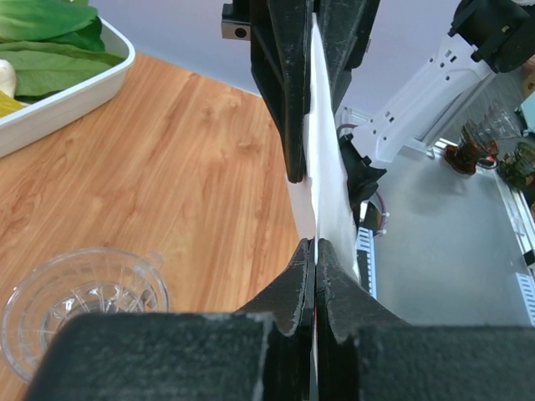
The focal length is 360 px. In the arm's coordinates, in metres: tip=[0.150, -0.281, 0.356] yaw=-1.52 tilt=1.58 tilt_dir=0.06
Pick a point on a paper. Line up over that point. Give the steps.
Paper: at (334, 229)
Spot straight below the gripper: (314, 246)
Offset right in the image ≈ 0.002 m
Offset up in the image ≈ -0.001 m
Image right, in the arm's axes = (cos(yaw), sin(yaw)) = (cos(-1.52), sin(-1.52)) = (0.051, -0.999)
Image up, in the arm's axes = (-sin(yaw), cos(yaw)) = (0.999, 0.051)
Move = offset right × image right + offset up × image up = 0.002 × (0.051, -0.999) + (-0.001) × (0.999, 0.051) = (-0.001, -0.002) m
Goal = tip + move = (0.150, -0.281) + (-0.001, -0.002) = (0.149, -0.283) m
Length of the move = √((-0.001)² + (-0.002)²) = 0.002 m
Lined up to begin with (within 0.02 m)? 0.002 < 0.02, so yes
